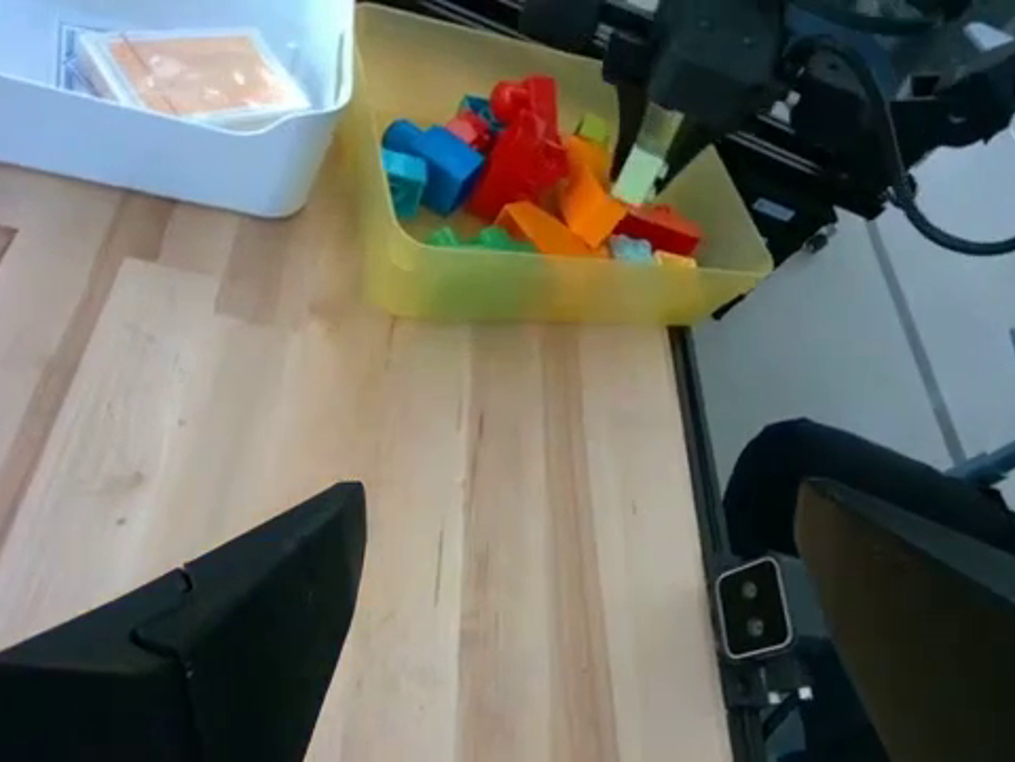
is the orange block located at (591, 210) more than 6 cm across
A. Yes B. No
B. No
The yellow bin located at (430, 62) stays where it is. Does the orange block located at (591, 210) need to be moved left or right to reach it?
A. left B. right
A. left
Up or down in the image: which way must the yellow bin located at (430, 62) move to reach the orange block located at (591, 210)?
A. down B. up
A. down
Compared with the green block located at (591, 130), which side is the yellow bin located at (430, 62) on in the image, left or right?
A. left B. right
A. left
